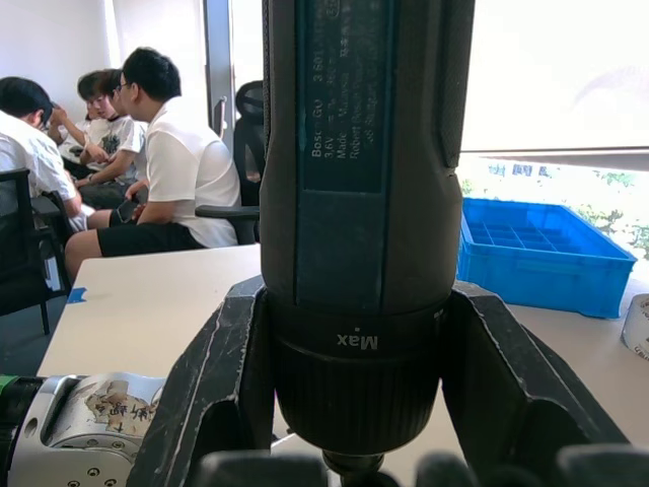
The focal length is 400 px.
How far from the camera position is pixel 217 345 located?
0.066 meters

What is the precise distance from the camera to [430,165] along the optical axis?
0.212 ft

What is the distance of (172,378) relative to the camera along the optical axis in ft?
0.201

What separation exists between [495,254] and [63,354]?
50.2 cm

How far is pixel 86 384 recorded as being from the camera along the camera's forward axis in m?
0.225

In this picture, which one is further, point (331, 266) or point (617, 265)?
point (617, 265)

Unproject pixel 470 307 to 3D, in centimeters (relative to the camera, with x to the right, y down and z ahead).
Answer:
(2.7, 1.3, 7.4)

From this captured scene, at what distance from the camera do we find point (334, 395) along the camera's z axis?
2.96 inches

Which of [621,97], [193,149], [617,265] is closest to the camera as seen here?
[617,265]

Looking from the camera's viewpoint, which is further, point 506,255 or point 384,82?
point 506,255

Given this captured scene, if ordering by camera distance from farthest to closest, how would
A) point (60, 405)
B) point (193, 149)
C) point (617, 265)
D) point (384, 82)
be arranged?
1. point (193, 149)
2. point (617, 265)
3. point (60, 405)
4. point (384, 82)

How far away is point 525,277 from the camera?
1.650 feet

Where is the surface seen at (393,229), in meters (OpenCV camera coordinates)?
(0.011, -0.002, 0.065)

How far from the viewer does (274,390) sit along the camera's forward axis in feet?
0.278

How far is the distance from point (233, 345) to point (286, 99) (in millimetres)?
41

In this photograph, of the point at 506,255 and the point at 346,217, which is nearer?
the point at 346,217

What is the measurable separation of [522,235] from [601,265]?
211mm

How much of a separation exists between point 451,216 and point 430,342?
0.024 meters

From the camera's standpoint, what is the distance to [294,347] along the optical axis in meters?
0.075

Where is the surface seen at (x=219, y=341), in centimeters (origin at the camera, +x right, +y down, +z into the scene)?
(-1.8, 1.7, 6.7)

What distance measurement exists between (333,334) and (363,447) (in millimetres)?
28

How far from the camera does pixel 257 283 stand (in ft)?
0.278
